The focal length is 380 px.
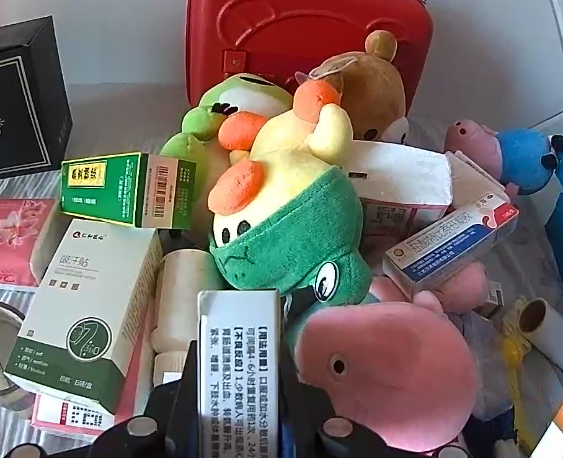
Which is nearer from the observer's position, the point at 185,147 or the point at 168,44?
the point at 185,147

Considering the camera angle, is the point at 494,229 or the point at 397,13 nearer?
the point at 494,229

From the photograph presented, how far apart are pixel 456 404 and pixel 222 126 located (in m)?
0.283

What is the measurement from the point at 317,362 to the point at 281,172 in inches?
4.93

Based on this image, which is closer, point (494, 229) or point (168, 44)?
point (494, 229)

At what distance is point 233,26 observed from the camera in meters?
0.386

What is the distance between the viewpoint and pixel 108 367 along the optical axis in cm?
20.7

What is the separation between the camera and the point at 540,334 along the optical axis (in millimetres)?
333

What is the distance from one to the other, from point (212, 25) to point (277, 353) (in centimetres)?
39.8

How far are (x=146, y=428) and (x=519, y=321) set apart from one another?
42.5 cm

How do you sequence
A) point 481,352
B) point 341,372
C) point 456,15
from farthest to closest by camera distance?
point 456,15
point 481,352
point 341,372

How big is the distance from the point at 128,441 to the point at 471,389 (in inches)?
7.45

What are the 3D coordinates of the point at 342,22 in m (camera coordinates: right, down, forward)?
(0.074, -0.234, 0.386)

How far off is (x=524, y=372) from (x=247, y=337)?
1.291 ft

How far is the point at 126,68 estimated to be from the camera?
582mm

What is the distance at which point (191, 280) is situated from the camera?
269 mm

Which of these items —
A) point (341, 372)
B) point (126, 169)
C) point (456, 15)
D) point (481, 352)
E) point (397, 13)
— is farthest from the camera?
point (456, 15)

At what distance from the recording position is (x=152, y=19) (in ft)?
1.716

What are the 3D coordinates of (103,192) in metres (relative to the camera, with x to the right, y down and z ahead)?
(-0.141, -0.032, 0.283)

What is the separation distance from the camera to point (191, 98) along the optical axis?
0.474 m

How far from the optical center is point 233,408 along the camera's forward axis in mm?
82

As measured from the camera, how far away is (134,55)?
567 millimetres

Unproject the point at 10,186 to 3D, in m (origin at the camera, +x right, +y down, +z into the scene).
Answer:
(-0.346, -0.063, 0.404)
